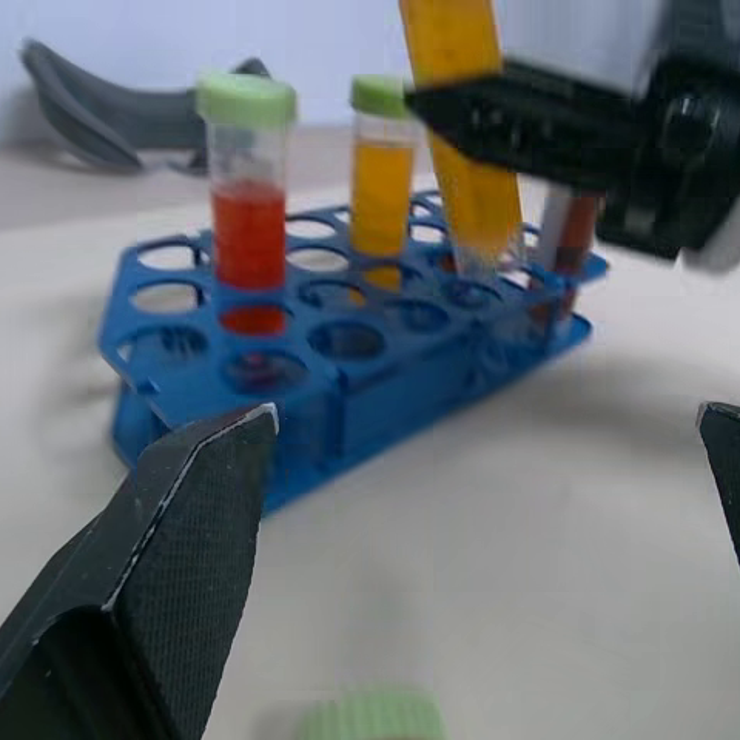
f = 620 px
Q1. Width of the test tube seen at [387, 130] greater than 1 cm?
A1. yes

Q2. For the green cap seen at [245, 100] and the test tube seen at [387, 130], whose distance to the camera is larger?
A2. the test tube

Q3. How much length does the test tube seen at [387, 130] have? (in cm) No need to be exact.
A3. 8 cm

